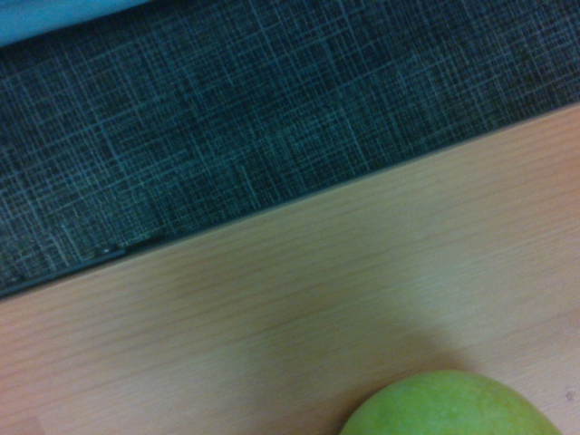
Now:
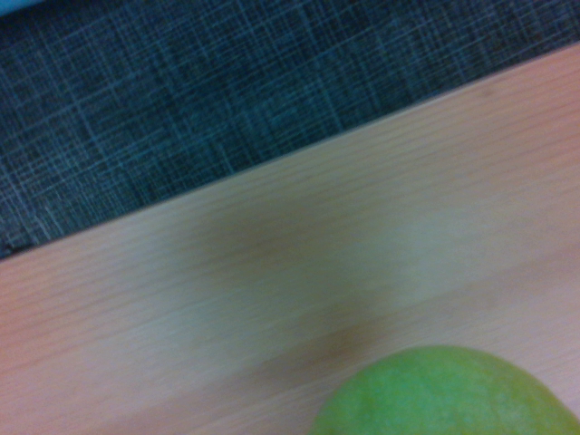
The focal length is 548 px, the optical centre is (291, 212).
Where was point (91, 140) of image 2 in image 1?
[113, 158]
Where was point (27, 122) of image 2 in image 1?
[48, 139]
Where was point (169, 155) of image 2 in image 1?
[191, 175]
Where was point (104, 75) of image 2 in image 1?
[129, 97]
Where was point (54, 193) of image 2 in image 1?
[72, 210]
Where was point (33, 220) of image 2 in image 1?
[48, 238]
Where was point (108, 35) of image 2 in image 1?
[134, 59]
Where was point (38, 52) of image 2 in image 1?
[63, 72]
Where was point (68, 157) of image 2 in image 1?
[88, 174]
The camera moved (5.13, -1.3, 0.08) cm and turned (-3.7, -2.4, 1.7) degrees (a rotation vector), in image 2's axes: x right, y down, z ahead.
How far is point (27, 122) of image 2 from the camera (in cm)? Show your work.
Same point in image 1: (48, 139)
Lens distortion: small
With the camera's turn undone = (48, 139) rotated by (3.7, 2.4, -1.7) degrees = (70, 111)
Parallax in x = 70 - 27 = 43 px
Pixels from centre = 70 - 291 = -221 px
Depth = (focal length × move right - pixels from centre × move ahead) / parallax = (548 × 5.13 - (-221) × 0.08) / 43 = (2811.24 - (-17.68)) / 43 = 2828.92 / 43 = 65.8 cm
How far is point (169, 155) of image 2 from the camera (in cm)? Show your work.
Same point in image 1: (191, 175)
Lens distortion: small
With the camera's turn undone = (191, 175) rotated by (3.7, 2.4, -1.7) degrees = (212, 142)
Parallax in x = 212 - 169 = 43 px
Pixels from centre = 212 - 291 = -79 px
Depth = (focal length × move right - pixels from centre × move ahead) / parallax = (548 × 5.13 - (-79) × 0.08) / 43 = (2811.24 - (-6.32)) / 43 = 2817.56 / 43 = 65.5 cm
